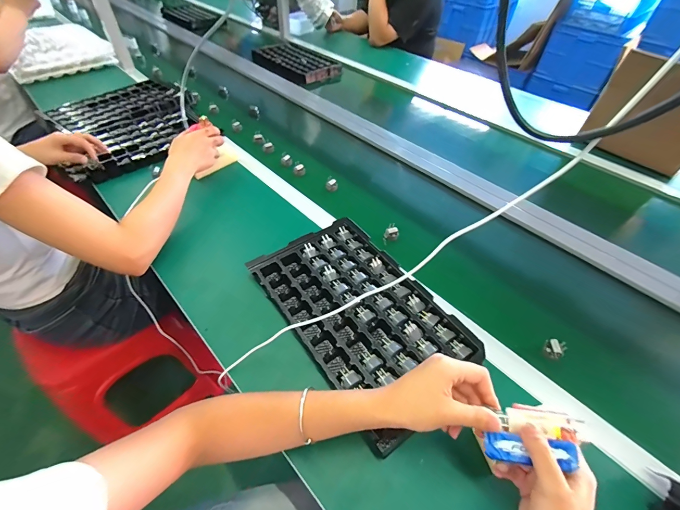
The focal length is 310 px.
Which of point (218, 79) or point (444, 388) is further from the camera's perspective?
point (218, 79)

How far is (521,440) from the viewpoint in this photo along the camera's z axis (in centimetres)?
30.2

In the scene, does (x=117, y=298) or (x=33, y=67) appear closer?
(x=117, y=298)

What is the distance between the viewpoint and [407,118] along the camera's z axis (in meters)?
1.91

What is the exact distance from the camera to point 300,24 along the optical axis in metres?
1.50

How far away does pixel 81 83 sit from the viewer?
112.1 centimetres

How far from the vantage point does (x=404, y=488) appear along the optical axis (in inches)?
14.69

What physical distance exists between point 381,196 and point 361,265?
1.04 metres

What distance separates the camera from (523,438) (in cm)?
30.2

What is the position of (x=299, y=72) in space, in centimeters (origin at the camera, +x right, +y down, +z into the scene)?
(-15.5, -70.2, 120.2)

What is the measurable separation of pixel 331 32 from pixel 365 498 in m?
1.91

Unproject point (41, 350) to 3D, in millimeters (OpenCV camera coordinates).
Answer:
(-634, 203, 665)

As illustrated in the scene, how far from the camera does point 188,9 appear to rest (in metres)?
1.80

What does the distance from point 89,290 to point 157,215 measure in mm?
238

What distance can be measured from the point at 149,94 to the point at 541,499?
1245 mm

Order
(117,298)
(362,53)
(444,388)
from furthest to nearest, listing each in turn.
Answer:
(362,53), (117,298), (444,388)

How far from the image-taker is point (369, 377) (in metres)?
0.42

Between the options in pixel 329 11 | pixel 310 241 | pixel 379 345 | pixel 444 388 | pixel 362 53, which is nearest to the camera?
pixel 444 388

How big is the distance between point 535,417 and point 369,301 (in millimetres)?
259

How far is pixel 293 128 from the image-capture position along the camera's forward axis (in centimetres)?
178.1

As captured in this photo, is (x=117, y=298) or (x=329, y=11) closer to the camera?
(x=117, y=298)

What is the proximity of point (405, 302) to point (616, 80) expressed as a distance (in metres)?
0.86

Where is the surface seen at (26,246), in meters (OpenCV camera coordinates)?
(-0.507, -0.014, 0.506)
